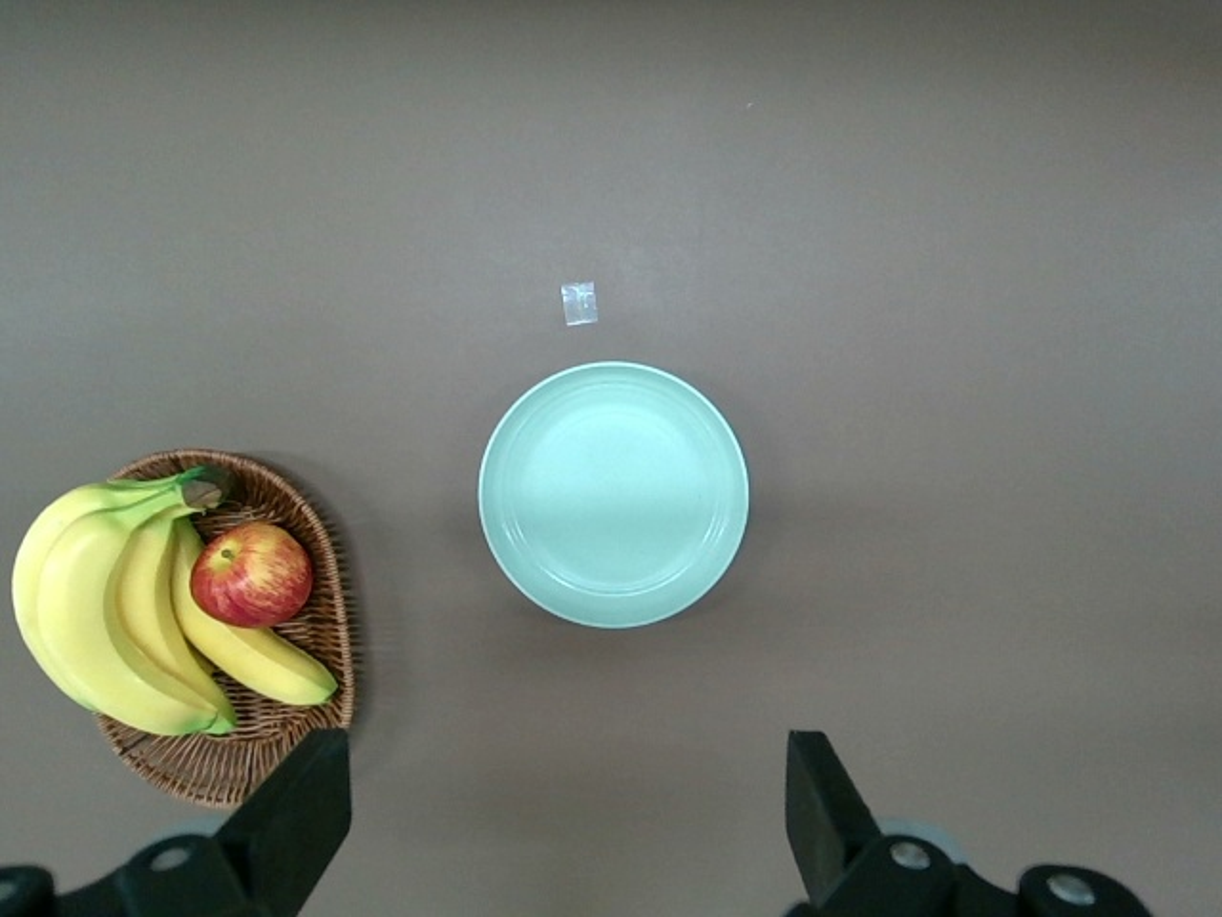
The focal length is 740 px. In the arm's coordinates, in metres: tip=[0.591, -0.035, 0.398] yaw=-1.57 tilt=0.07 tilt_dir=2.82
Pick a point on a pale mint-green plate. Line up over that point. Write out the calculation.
Pale mint-green plate: at (613, 472)
Going straight down, the gripper lands at: (615, 467)
Gap right in the image ≈ -0.001 m
Gap up in the image ≈ -0.003 m
Image right, in the arm's axes = (cos(yaw), sin(yaw)) = (cos(-1.57), sin(-1.57)) = (0.001, -1.000)
Image up, in the arm's axes = (-sin(yaw), cos(yaw)) = (1.000, 0.001)
Move = gap right × image right + gap up × image up = -0.001 × (0.001, -1.000) + (-0.003) × (1.000, 0.001) = (-0.003, 0.001) m
Goal = tip + move = (0.591, -0.035) + (-0.003, 0.001) = (0.588, -0.034) m
Length of the move = √((-0.003)² + 0.001²) = 0.003 m
Lined up before the move (within 0.02 m)? 0.003 < 0.02, so yes
